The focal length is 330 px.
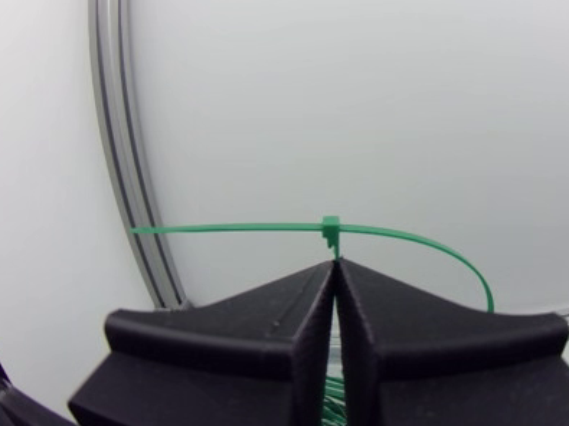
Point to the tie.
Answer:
[383, 233]

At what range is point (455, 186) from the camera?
337mm

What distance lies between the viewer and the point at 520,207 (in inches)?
12.82

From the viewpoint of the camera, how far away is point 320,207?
1.285 ft

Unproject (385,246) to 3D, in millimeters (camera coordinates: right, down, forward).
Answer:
(125, 44, 393)

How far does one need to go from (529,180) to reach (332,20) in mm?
297

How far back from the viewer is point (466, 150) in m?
0.317

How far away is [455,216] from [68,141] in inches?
18.60

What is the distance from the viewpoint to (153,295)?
1.565ft

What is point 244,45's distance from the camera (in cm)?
32.8

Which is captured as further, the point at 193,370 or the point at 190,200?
the point at 190,200

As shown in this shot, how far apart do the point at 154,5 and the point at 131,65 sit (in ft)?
0.281

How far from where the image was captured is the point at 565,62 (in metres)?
0.235

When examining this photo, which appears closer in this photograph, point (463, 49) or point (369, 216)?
point (463, 49)

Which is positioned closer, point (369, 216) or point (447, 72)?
point (447, 72)

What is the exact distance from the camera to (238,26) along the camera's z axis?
0.321 metres

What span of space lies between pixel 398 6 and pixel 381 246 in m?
0.284

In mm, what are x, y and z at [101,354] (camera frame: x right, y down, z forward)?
(-248, 190, 356)
